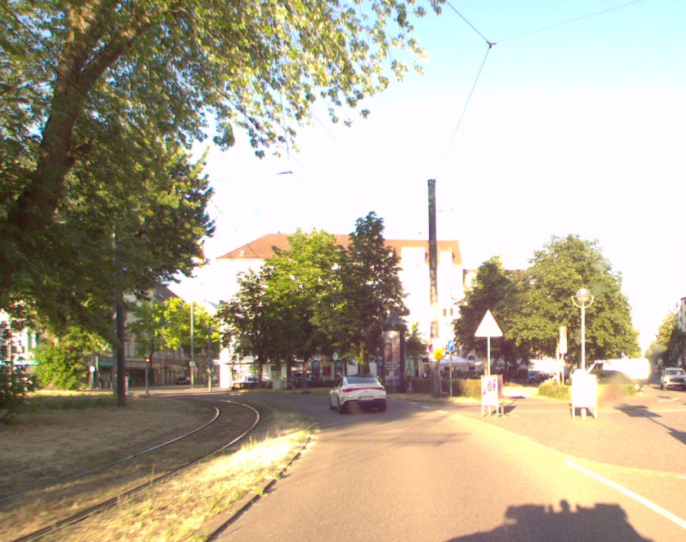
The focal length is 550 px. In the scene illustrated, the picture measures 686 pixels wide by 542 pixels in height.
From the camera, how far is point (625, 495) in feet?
18.1

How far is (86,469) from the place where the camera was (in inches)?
411

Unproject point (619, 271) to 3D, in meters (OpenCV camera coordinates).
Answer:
(19.10, -0.26, 35.27)

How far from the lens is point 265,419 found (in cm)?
2057

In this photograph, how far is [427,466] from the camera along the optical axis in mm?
8391

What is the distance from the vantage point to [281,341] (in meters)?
47.7

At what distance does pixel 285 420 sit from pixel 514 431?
9138 millimetres

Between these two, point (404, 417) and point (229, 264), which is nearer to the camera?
point (404, 417)

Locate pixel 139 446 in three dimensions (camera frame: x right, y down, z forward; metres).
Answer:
(-4.55, 4.07, 13.58)

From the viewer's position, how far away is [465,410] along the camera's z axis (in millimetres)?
20026

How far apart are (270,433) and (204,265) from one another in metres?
35.6

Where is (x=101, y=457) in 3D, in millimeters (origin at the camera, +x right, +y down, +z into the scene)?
(-4624, 3697, 11742)

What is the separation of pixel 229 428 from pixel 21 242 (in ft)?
22.3

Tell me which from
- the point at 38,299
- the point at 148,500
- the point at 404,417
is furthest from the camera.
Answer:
the point at 404,417

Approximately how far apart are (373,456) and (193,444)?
17.0ft

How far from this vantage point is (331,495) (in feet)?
22.5

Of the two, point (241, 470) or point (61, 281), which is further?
point (61, 281)

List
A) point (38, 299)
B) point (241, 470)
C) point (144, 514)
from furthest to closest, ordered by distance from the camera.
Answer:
point (38, 299) → point (241, 470) → point (144, 514)

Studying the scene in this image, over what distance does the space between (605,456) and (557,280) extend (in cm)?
2177

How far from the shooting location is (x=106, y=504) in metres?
7.39

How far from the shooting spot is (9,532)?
6270 mm

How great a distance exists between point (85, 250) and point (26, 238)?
1.37 m

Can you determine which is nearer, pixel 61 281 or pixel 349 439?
pixel 349 439
